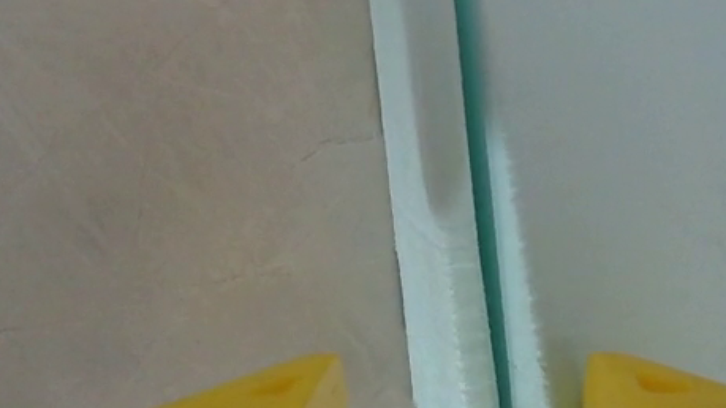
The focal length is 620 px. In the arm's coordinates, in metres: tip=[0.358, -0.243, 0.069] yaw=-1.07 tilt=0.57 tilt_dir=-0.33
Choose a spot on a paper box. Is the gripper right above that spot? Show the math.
Paper box: at (720, 166)
Spot straight below the gripper: (366, 295)
Gap right in the image ≈ 0.061 m
Gap up in the image ≈ 0.030 m
Image right, in the arm's axes = (cos(yaw), sin(yaw)) = (cos(-1.07), sin(-1.07)) = (0.480, -0.877)
Image up, in the arm's axes = (-sin(yaw), cos(yaw)) = (0.877, 0.480)
Move = gap right * image right + gap up * image up = 0.061 * (0.480, -0.877) + 0.030 * (0.877, 0.480) = (0.056, -0.039) m
Goal = tip + move = (0.358, -0.243) + (0.056, -0.039) = (0.414, -0.282) m
Distance to move = sqrt(0.056^2 + (-0.039)^2) = 0.068 m
Lined up (within 0.02 m)? 0.068 >= 0.02, so no
